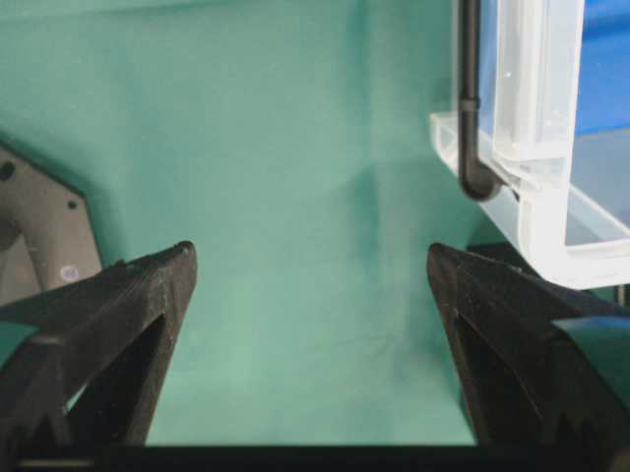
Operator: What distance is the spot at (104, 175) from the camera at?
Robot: 0.388 meters
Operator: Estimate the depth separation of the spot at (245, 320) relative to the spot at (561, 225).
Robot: 0.191 meters
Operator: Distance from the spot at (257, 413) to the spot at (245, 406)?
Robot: 0.011 meters
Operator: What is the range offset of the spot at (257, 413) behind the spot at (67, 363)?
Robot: 0.377 meters
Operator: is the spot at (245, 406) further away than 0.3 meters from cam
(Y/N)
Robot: Y
